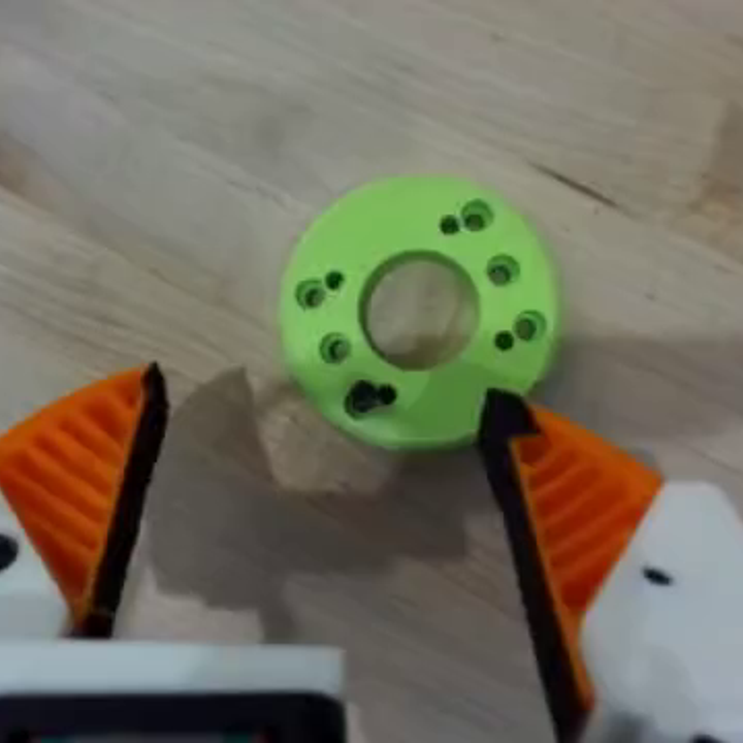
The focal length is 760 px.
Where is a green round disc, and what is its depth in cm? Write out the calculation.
Pixel: (409, 217)
Edge pixels: (281, 312), (558, 312)
Size in the image = 558 - 281 = 277 px
Physical size ≈ 8.6 cm
Distance = focal length · physical size / size in the image = 760 · 8.6 / 277 = 23.6 cm
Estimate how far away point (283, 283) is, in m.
0.26
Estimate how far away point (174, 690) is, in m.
0.11
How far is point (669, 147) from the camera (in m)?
0.25
